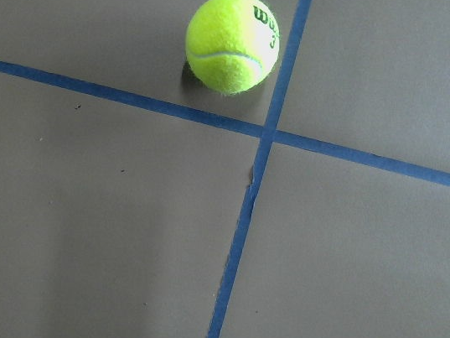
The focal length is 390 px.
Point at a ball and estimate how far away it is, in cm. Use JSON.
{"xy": [233, 37], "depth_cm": 25.5}
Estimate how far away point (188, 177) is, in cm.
32.5
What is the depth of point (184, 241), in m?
0.328
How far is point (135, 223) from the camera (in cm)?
33.0
